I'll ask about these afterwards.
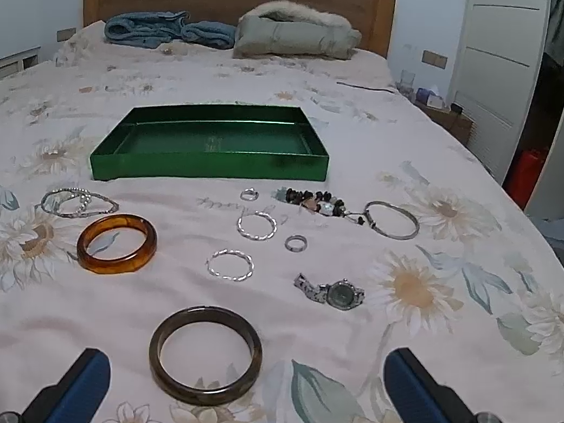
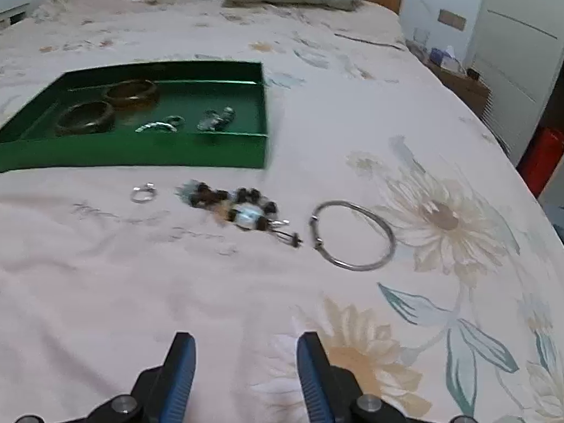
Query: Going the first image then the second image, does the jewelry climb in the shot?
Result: yes
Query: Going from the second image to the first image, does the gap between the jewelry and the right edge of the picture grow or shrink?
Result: grow
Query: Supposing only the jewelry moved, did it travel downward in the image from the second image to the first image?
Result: yes
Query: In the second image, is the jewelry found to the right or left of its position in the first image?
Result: right
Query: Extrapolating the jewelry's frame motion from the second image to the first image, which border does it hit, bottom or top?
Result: bottom
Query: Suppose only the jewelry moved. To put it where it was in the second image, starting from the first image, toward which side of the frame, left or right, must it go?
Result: right
